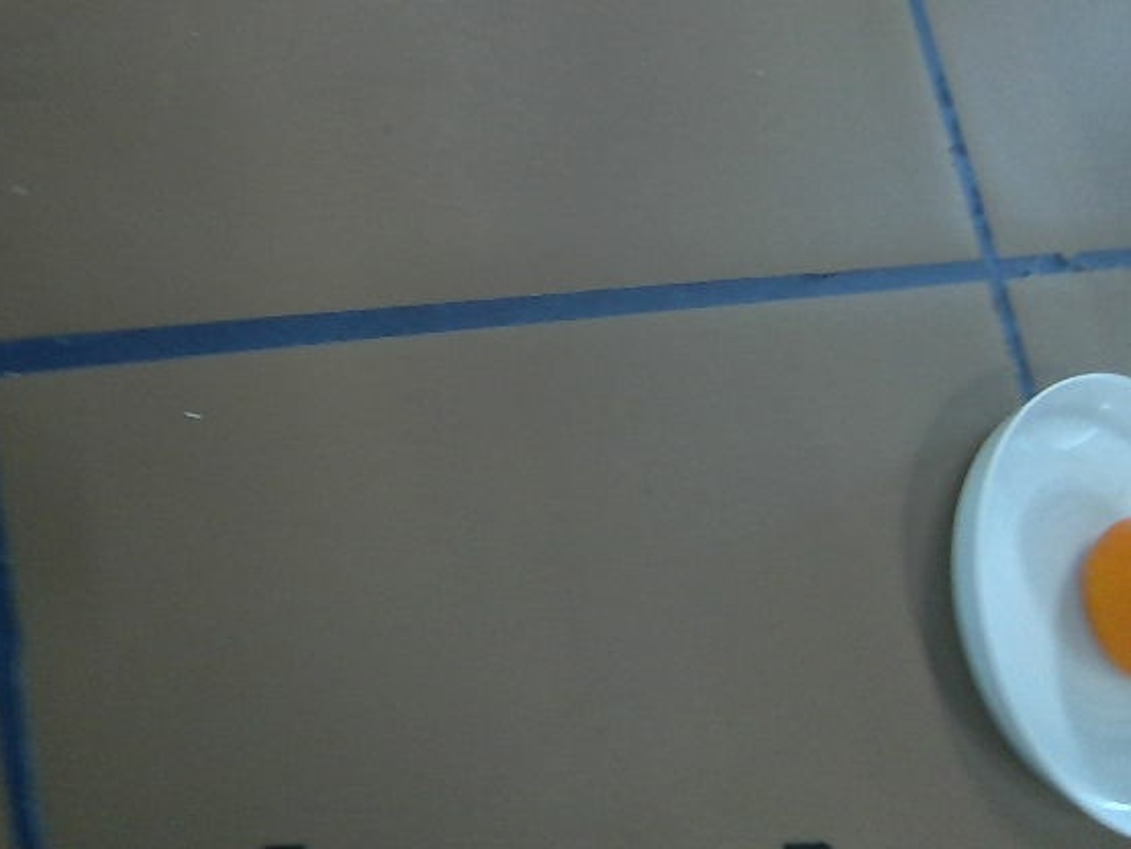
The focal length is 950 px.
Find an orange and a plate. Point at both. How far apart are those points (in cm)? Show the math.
Orange: at (1111, 615), depth ~ 39.3 cm
Plate: at (1046, 486), depth ~ 40.2 cm
Difference across the image ~ 5.7 cm
Depth difference = 40.2 - 39.3 = 0.9 cm
Distance = sqrt(difference across the image**2 + depth difference**2) = sqrt(5.7**2 + 0.9**2) = 5.8 cm
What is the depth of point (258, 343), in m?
0.29
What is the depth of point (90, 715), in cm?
25.1
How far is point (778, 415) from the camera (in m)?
0.36
